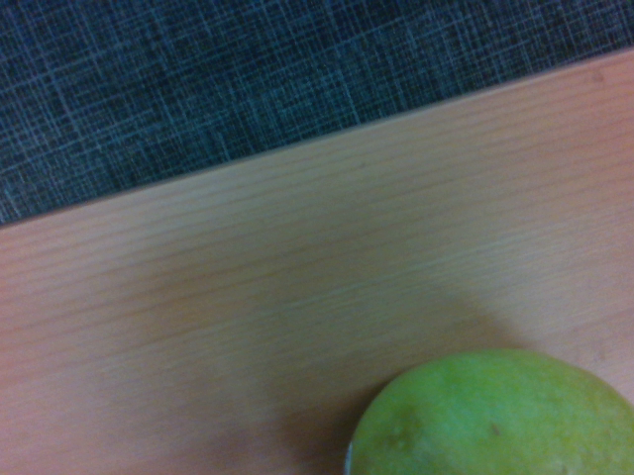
the surface at (390,362) depth value:
16.1cm
the surface at (435,424) / the surface at (411,188) distance:
6.1cm
depth at the surface at (101,339):
15.2cm
the surface at (174,271) observed depth:
15.2cm
nearer the camera, the surface at (435,424) or the surface at (588,240):
the surface at (435,424)
the surface at (411,188) depth:
15.5cm
the surface at (409,349) depth (from camera):
16.1cm
straight-line distance the surface at (409,349) to the surface at (588,240):
5.6cm
